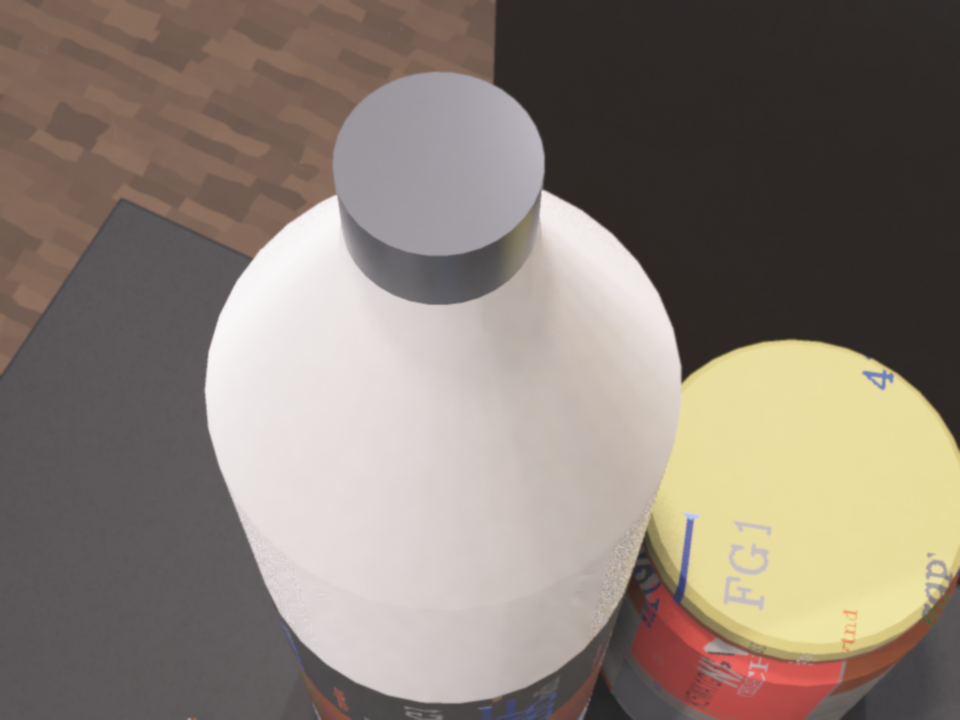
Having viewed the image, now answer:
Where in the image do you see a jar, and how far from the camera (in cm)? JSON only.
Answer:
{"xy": [788, 540], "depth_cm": 39.9}

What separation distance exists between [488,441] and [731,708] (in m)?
0.200

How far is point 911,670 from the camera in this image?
1.710 feet

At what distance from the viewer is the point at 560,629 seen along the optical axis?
32.8cm

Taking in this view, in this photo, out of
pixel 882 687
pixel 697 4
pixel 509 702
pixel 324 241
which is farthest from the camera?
pixel 697 4

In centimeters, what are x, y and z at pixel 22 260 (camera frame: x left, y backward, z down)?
(43.3, -157.0, -9.4)

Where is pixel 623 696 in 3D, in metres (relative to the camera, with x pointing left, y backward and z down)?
(-0.043, -0.500, 0.101)

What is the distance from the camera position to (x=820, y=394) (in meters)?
0.414

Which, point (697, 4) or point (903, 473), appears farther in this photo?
point (697, 4)

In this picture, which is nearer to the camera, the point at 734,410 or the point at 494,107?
the point at 494,107

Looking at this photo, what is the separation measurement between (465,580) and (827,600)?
13.9cm

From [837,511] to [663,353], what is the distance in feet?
0.394

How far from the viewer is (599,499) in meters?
0.287

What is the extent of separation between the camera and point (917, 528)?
1.314 ft

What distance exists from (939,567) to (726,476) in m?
0.055

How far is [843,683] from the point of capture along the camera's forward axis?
0.409 metres

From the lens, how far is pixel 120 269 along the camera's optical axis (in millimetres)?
575

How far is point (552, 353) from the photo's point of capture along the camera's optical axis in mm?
264
